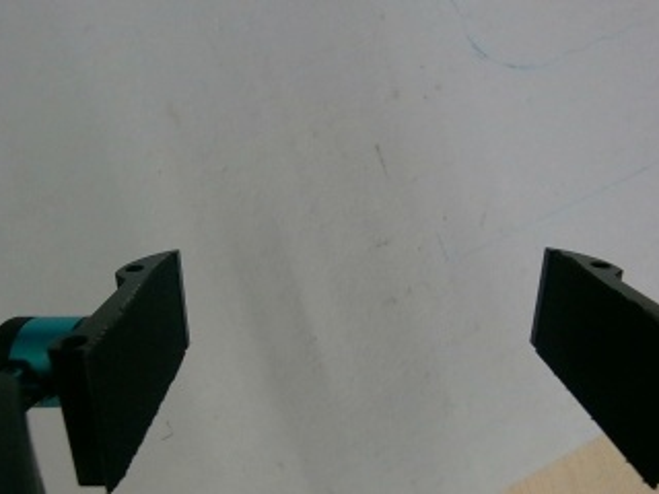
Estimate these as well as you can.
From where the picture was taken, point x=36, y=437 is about 0.18 m away.
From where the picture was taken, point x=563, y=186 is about 0.23 m away.
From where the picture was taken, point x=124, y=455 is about 0.07 m away.
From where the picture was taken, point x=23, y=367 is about 0.07 m away.
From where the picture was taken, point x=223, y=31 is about 0.19 m away.
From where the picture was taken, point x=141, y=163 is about 0.19 m away.
